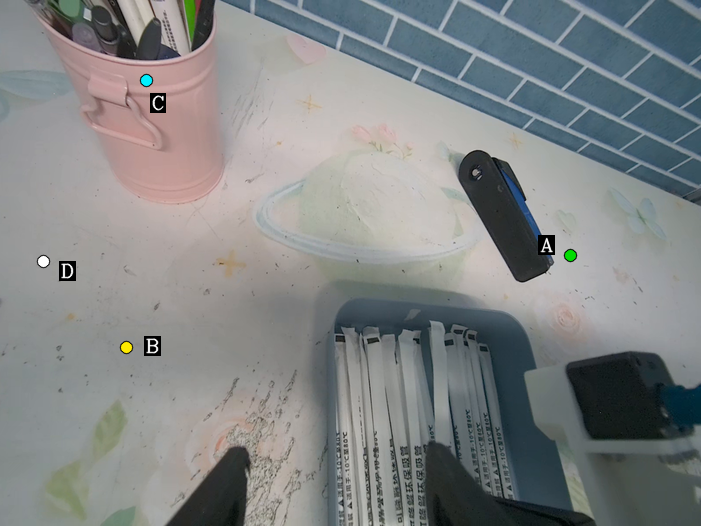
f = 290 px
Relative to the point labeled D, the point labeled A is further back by 221 mm.
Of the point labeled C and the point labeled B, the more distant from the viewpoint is the point labeled B.
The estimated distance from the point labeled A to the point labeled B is 513 mm.
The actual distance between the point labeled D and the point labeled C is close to 146 mm.
